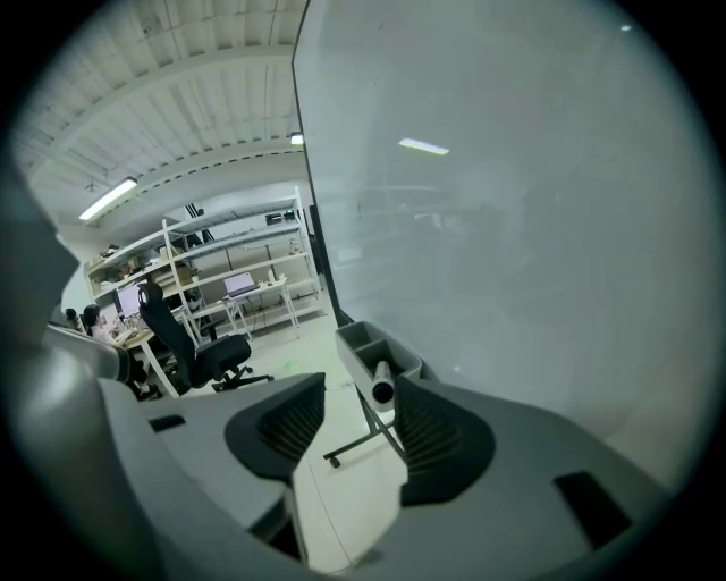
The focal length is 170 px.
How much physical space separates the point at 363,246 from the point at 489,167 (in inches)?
7.97

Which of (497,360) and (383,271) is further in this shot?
(383,271)

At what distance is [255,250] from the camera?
350.1cm

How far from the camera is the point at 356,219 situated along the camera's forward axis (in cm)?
25.8

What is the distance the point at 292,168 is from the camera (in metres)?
2.625

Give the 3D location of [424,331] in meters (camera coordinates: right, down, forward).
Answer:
(0.071, 0.050, 0.187)

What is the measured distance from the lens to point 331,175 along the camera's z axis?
0.962 ft

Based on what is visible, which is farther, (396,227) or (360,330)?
(360,330)

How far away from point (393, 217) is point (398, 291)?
89 millimetres

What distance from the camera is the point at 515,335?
0.302 ft

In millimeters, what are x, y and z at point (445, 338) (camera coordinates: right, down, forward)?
(83, 50, 158)

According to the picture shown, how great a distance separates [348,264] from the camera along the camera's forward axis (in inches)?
13.86

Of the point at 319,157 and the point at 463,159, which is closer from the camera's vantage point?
the point at 463,159

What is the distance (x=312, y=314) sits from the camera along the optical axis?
2889mm

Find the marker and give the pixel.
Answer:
(382, 387)

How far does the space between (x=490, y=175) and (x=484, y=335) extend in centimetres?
11.4

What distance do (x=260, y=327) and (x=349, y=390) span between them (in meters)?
1.878

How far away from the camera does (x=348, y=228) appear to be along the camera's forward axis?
0.296 metres
